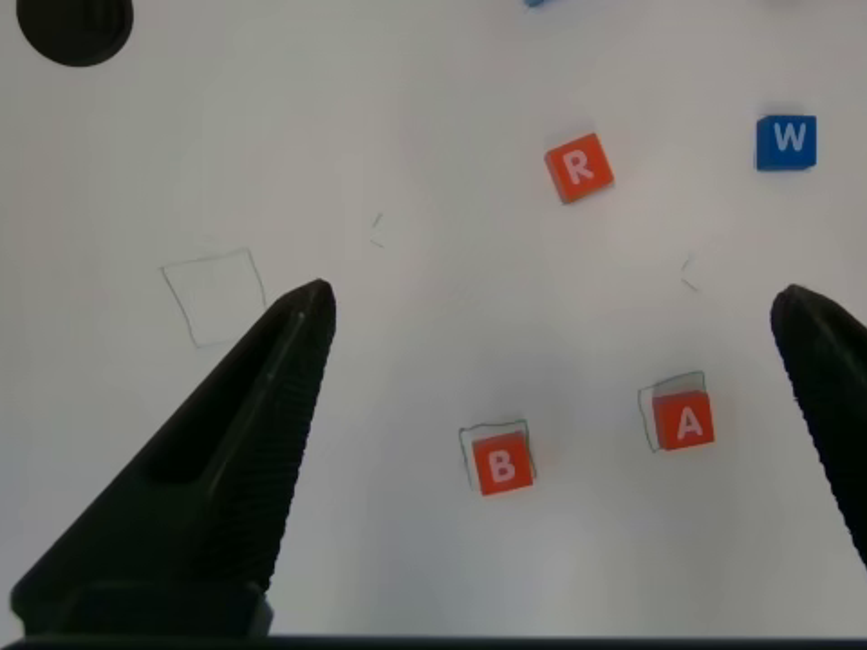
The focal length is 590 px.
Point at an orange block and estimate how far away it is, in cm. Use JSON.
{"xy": [577, 161], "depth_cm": 32.7}
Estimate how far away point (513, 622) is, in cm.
34.8
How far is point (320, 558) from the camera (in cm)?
33.6
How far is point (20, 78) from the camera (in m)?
0.31
